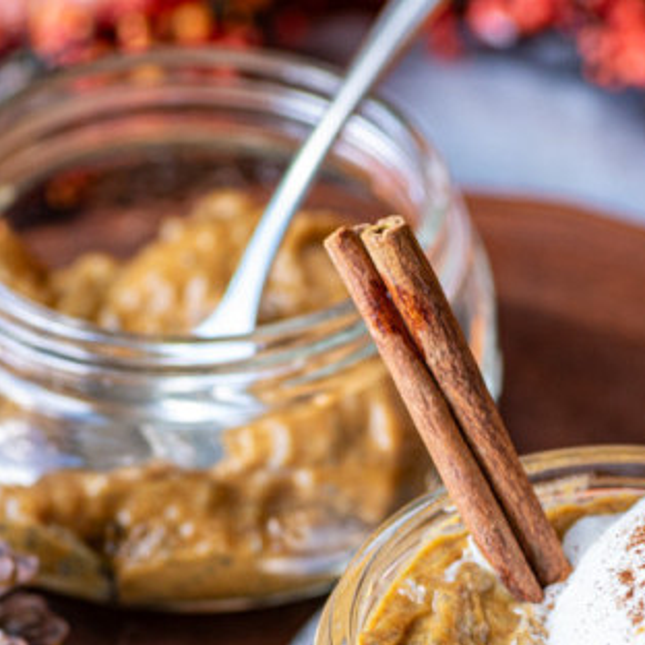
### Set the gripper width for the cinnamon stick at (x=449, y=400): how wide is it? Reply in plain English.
About 0.012 m.

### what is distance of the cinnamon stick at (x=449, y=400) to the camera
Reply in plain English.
The depth is 0.401 m.

